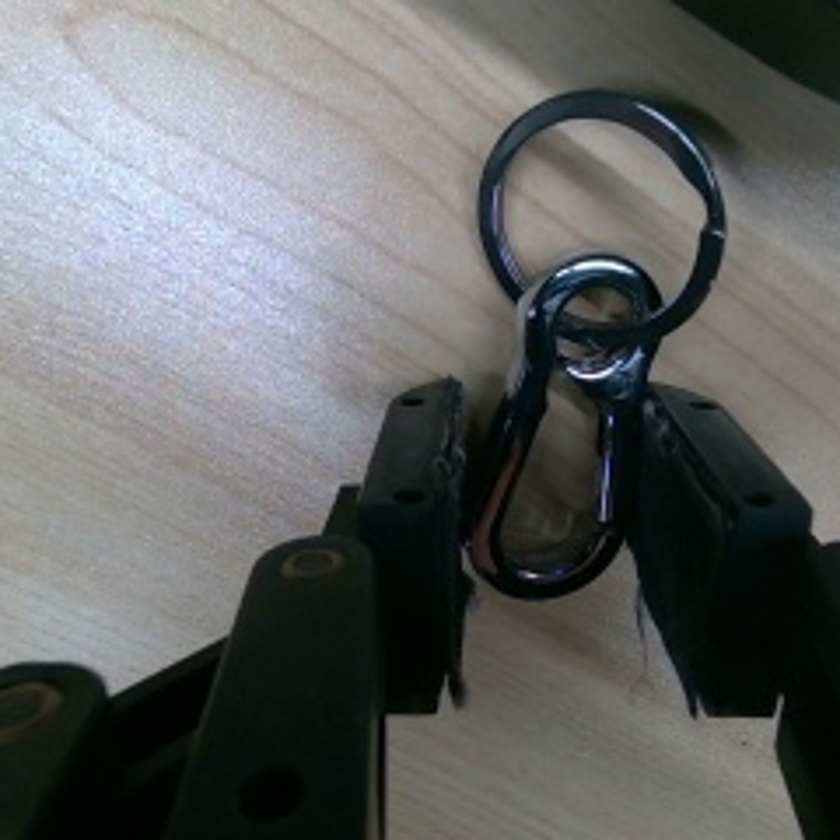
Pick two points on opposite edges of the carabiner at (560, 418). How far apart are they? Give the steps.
Real size ≈ 4.1 cm
Edge pixels: (529, 595), (590, 257)
Apparent size = √((590 − 529)² + (595 − 257)²) = 343 px
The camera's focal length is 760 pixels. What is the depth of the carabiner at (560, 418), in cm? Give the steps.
Distance = focal length × real size / apparent size = 760 × 4.1 / 343 = 9.1 cm
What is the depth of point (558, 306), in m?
0.080
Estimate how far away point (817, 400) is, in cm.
10.4
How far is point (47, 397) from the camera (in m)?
0.105
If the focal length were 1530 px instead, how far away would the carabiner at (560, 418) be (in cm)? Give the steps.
Distance = focal length × real size / apparent size = 1530 × 4.1 / 343 = 18.3 cm
